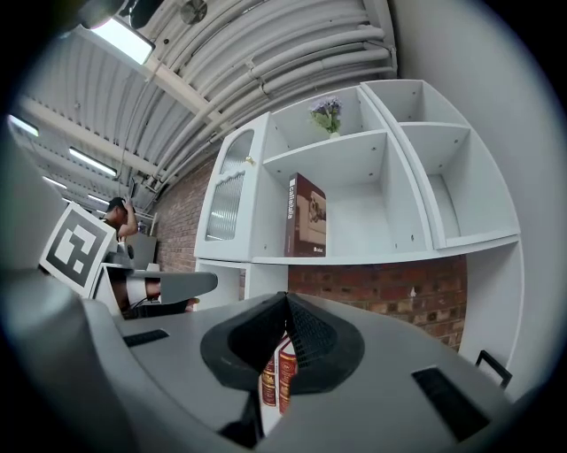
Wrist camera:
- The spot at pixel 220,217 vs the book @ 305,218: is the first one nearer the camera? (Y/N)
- N
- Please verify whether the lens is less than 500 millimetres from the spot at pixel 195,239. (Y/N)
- N
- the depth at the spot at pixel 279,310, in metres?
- roughly 0.09 metres
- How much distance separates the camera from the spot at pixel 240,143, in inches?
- roughly 21 inches
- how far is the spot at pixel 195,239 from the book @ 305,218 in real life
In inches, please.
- roughly 45 inches
